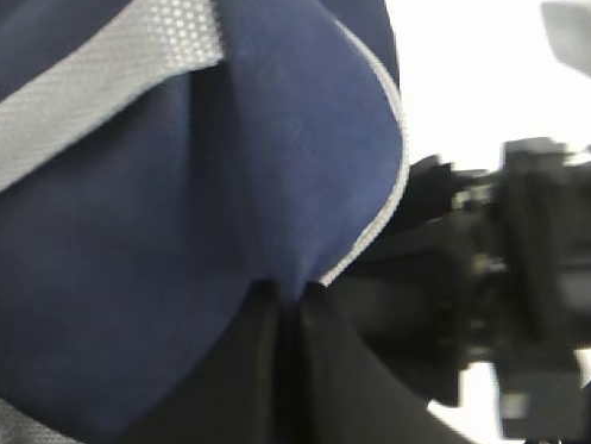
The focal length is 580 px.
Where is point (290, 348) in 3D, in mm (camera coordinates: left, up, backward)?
(1, -23, -108)

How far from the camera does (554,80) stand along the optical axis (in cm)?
61.7

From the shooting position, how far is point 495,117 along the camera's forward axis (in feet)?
1.82

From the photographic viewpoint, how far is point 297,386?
0.10 meters

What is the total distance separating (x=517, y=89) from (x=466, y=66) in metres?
0.08

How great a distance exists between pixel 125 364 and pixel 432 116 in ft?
1.39

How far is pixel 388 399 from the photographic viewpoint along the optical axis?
7.8 cm

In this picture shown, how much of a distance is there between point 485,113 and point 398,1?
0.446 ft

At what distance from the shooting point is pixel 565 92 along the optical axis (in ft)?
2.06

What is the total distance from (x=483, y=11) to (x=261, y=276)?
517 mm

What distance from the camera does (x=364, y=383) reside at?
0.08m

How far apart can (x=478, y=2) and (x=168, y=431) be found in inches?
22.35

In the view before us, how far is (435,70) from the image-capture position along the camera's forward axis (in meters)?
0.51

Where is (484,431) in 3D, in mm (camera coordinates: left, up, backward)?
(-161, -178, -515)

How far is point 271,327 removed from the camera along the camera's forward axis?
0.318ft

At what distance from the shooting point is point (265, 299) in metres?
0.11

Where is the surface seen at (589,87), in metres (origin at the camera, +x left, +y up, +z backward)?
(-0.324, 0.149, -0.656)
